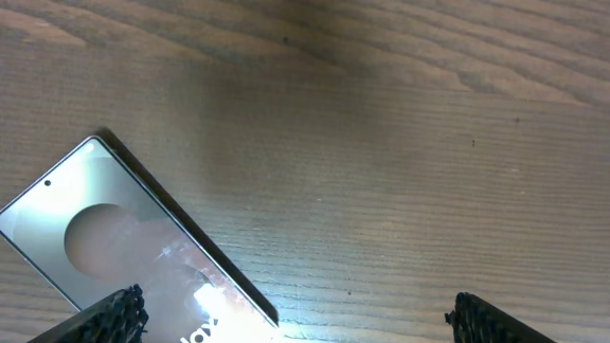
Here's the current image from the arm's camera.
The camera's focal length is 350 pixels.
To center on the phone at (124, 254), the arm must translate left.
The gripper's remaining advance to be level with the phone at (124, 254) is 9 cm.
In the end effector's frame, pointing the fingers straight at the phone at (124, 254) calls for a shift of 11 cm to the left and 5 cm down.
